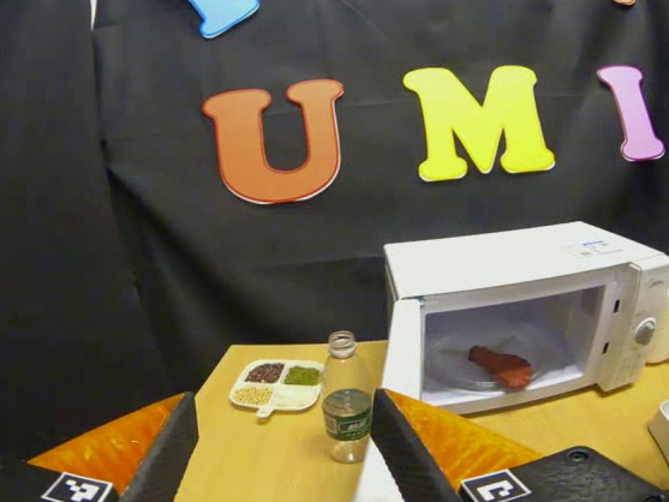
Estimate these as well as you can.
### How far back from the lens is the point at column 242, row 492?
around 37 cm

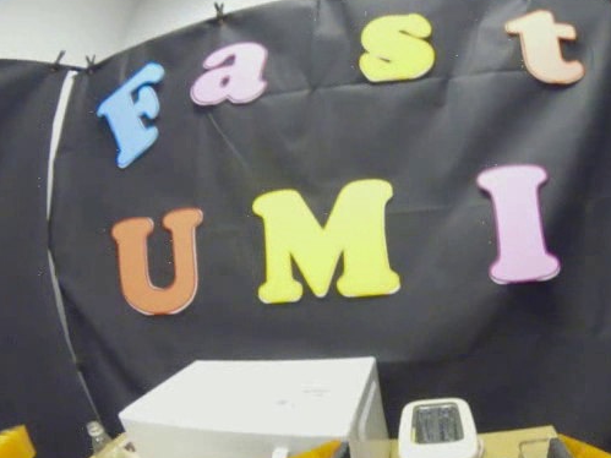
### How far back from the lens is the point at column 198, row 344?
around 105 cm

